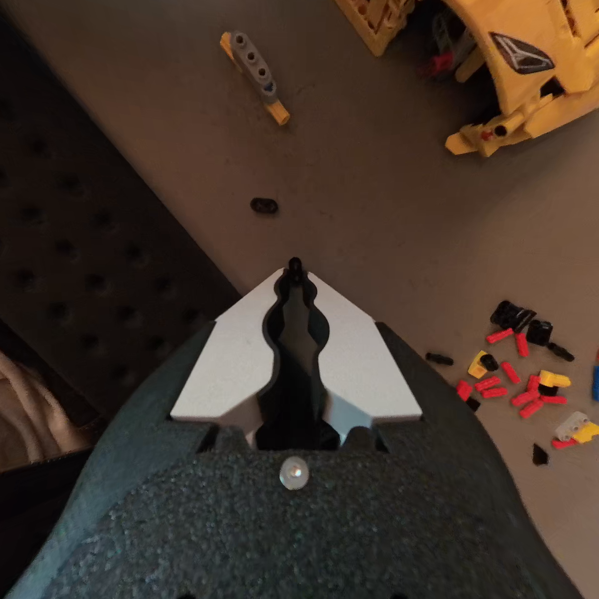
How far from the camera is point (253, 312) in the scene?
0.329 feet

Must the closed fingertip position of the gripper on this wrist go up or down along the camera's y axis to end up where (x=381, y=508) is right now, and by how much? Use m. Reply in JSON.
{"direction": "down", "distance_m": 0.052}

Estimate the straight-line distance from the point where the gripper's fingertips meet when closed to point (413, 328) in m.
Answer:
0.082

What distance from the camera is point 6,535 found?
0.121 m

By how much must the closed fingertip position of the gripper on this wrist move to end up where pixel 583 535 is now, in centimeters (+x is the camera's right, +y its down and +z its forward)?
(21.3, 19.2, 3.5)

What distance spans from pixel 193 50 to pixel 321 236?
0.390 feet

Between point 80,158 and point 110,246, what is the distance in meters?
0.045

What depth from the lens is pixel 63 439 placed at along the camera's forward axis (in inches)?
7.28

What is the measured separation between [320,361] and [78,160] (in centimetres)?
15.4

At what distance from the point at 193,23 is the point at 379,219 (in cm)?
14.3

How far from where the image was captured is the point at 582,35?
101mm

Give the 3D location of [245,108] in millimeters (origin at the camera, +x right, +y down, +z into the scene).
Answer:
(-30, -106, 139)

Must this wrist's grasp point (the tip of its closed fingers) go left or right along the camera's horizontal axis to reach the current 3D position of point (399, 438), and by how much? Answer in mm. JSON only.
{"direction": "right", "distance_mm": 24}

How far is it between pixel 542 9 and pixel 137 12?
0.598ft

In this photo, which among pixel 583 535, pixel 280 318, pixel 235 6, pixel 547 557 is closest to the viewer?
pixel 547 557

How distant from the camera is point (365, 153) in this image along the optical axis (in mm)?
144

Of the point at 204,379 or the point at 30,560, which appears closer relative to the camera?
the point at 204,379

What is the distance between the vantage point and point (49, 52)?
0.435ft

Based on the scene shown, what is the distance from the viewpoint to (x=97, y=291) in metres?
0.130

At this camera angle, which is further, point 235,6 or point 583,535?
point 583,535

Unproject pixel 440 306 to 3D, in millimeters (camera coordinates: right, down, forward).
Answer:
(89, 4, 159)

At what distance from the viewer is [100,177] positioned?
5.04 inches

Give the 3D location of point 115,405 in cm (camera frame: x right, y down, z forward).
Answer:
(-10.0, 5.7, 13.7)

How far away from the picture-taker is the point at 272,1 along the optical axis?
131mm

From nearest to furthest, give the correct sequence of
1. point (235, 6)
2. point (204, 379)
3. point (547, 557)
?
1. point (547, 557)
2. point (204, 379)
3. point (235, 6)

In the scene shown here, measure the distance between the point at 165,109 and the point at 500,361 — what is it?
253mm
